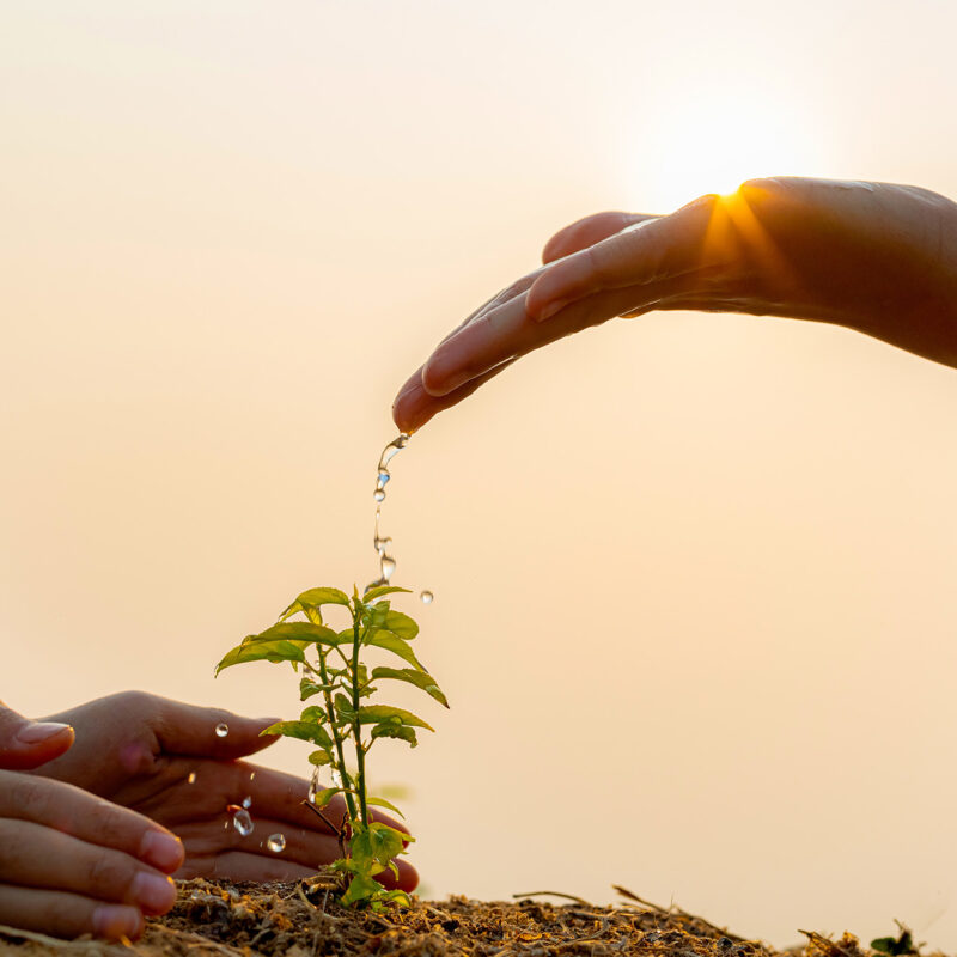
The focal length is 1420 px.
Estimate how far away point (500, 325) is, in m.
0.55
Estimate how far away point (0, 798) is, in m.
0.51
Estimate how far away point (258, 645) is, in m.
0.53
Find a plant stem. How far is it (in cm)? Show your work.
Position in the image: (357, 725)
Edges: (354, 610), (364, 823)
Size in the image = √((364 − 354)² + (823 − 610)²) = 213 px
Actual size ≈ 8.0 cm
Depth = focal length × actual size ÷ size in the image = 1420 × 8.0 ÷ 213 = 53.3 cm
